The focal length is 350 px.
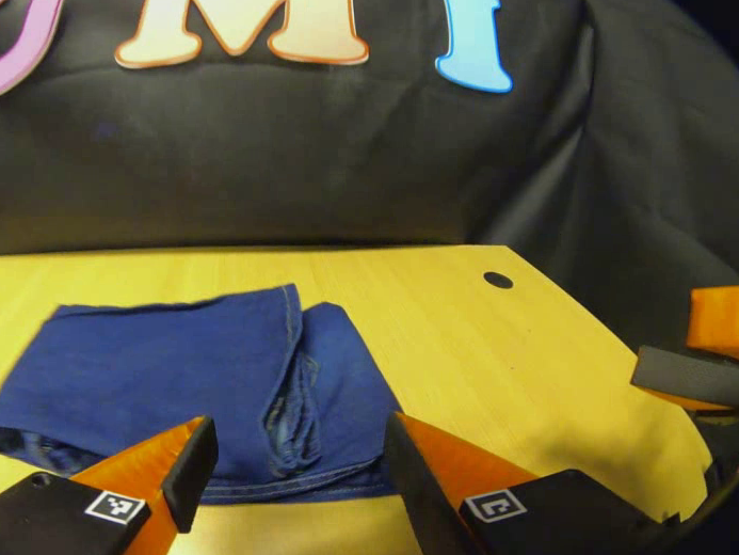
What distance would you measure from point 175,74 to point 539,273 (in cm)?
61.5

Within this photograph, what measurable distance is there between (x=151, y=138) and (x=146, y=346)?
0.922 feet

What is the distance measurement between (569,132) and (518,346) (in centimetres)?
47.1

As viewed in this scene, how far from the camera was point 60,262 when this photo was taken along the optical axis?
14.01 inches

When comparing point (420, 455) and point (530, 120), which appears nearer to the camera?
point (420, 455)

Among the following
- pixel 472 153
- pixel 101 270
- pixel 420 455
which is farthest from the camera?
pixel 472 153

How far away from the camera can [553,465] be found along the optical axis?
0.21 meters

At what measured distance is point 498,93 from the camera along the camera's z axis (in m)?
0.41

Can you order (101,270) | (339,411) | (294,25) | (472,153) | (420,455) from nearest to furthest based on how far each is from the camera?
(420,455), (339,411), (294,25), (101,270), (472,153)

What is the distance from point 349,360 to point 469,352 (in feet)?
0.44

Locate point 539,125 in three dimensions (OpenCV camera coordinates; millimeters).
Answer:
(299, -282, 471)

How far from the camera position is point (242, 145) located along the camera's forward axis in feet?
1.17

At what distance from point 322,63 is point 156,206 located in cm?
29.6

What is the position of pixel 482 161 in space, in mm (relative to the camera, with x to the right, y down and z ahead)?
(177, -195, 471)

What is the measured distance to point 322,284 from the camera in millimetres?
406

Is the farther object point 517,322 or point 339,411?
point 517,322

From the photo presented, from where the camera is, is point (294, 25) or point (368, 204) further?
point (368, 204)

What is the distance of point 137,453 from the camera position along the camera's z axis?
0.276 feet

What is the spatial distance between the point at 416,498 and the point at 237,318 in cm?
25.4

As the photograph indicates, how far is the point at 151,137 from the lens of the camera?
31.5cm

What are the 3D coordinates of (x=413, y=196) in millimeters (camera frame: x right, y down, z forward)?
(64, -127, 465)

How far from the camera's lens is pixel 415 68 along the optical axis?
14.35 inches

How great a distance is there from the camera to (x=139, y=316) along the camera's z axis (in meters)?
0.28
